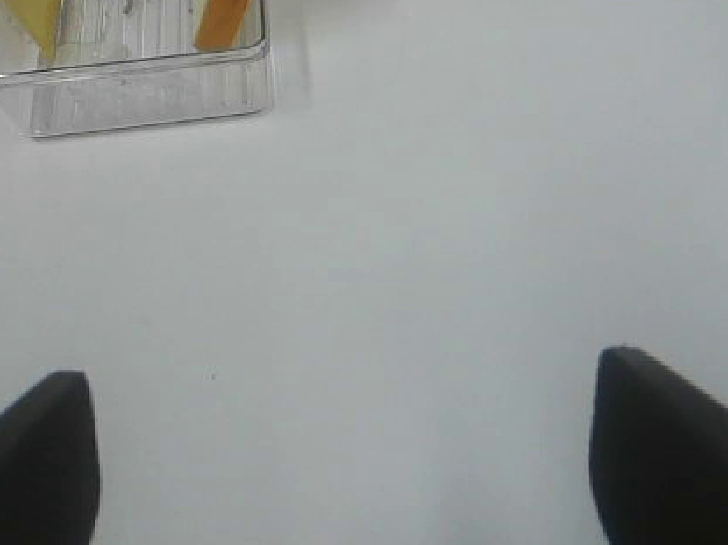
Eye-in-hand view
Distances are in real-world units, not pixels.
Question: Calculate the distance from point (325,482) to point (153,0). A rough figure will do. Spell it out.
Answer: Twenty-eight centimetres.

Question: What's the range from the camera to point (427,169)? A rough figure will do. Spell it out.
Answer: Forty centimetres.

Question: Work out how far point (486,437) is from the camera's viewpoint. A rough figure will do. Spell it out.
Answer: Thirty-four centimetres.

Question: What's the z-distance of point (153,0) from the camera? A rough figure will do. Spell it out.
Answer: Forty-six centimetres.

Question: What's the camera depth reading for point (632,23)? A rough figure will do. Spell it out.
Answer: Forty-four centimetres.

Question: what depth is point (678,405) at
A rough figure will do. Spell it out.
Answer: Ten centimetres.

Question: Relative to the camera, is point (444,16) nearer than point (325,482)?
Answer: No.

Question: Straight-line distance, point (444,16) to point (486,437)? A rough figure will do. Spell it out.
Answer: Twenty-two centimetres.

